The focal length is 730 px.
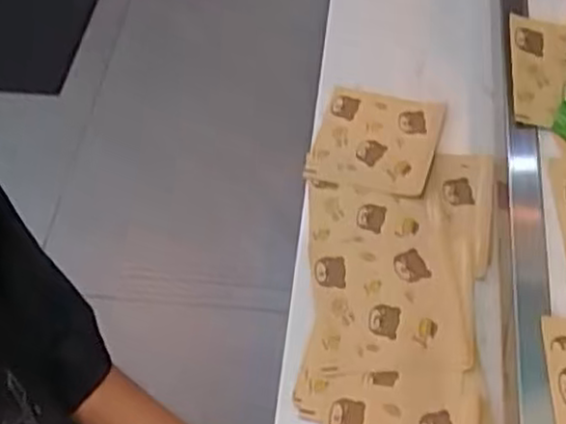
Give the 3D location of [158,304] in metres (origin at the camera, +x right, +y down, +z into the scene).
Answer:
(-0.292, 0.217, 1.741)

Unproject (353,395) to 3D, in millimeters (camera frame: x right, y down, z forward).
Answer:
(66, 171, 681)

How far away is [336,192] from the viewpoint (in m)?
0.808

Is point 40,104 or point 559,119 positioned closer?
point 559,119

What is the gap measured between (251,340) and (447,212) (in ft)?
2.955

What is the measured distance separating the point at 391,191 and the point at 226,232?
125.4cm

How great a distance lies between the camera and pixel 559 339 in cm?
56.5

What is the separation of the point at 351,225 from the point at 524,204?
0.634ft

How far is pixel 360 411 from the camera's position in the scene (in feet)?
2.205

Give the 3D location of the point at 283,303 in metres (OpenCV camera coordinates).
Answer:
(0.000, 0.199, 1.602)

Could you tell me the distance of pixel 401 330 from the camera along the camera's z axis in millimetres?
713

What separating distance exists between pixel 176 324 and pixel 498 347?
1.121 metres

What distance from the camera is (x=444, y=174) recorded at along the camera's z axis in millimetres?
803

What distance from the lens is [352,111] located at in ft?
2.836

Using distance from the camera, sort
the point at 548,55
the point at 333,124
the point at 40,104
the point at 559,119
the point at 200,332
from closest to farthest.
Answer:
the point at 559,119
the point at 548,55
the point at 333,124
the point at 200,332
the point at 40,104

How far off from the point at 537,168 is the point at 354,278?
0.689 feet

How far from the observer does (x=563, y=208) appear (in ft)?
2.062

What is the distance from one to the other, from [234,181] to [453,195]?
4.589 feet

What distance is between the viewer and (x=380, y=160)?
0.811 metres

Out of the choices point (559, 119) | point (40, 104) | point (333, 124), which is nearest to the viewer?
point (559, 119)

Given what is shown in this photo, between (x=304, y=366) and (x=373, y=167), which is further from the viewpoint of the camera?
(x=373, y=167)

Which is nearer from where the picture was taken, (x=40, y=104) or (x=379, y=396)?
(x=379, y=396)

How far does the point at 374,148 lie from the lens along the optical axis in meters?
0.824
